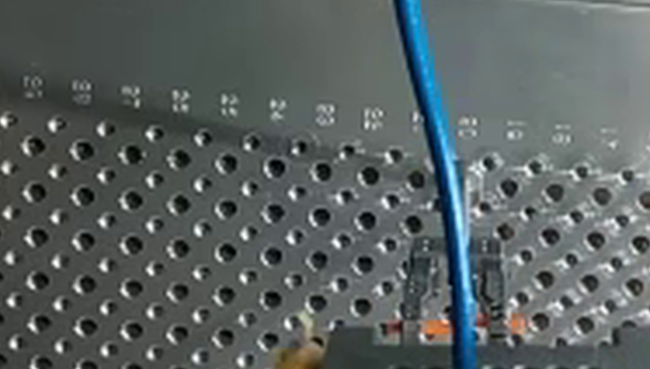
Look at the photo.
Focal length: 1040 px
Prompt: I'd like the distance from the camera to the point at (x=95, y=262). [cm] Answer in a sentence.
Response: The z-distance from the camera to the point at (x=95, y=262) is 47.3 cm.

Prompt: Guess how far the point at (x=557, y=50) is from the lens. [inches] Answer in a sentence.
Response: The point at (x=557, y=50) lies at roughly 16.7 in from the camera.

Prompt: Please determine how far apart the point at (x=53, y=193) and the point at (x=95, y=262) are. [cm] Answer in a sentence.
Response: From the point at (x=53, y=193) to the point at (x=95, y=262) it is 3.4 cm.

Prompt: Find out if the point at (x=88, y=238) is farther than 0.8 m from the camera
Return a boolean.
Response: false

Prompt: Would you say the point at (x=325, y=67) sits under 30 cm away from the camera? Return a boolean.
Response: false

